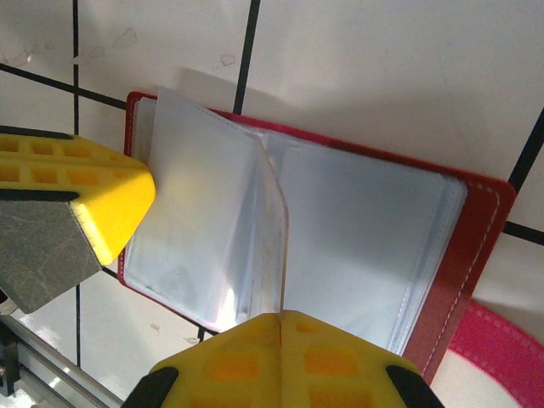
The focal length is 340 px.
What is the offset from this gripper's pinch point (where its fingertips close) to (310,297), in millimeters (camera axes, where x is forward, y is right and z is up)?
(36, 13, 0)

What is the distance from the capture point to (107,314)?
213 millimetres

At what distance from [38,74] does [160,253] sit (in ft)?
0.414

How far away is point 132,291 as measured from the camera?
0.640 ft

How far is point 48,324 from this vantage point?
0.824ft

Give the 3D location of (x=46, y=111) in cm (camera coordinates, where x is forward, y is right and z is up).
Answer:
(19.1, -12.9, 5.5)

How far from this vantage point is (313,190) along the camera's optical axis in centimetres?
12.0

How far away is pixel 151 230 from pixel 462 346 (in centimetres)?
13.6

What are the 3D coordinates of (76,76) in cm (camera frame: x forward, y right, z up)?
(17.3, -10.2, 6.8)

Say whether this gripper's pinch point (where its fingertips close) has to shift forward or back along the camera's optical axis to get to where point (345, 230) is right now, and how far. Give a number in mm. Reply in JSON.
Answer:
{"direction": "forward", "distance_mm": 24}

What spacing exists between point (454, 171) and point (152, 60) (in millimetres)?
130

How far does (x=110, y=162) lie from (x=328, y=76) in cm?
9.2

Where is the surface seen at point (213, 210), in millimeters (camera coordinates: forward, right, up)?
(139, -24, -1)

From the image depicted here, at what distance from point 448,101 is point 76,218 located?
128 millimetres

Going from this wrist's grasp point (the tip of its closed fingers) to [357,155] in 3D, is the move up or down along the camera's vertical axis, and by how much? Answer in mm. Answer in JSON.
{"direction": "up", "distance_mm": 53}

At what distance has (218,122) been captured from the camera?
0.441 ft

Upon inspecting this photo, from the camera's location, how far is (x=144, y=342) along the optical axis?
20.2cm

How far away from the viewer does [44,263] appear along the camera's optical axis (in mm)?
119

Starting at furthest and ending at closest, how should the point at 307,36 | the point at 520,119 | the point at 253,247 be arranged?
the point at 253,247 > the point at 307,36 > the point at 520,119

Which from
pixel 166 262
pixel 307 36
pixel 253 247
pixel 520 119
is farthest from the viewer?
pixel 166 262

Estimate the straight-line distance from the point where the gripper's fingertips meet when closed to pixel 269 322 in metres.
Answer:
0.013

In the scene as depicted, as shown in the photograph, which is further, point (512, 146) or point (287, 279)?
point (287, 279)

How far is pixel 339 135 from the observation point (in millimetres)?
119

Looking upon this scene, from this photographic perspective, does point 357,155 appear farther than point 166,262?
No

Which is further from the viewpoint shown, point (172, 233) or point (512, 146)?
point (172, 233)

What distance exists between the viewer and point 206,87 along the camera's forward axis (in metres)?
0.139

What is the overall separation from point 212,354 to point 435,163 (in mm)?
88
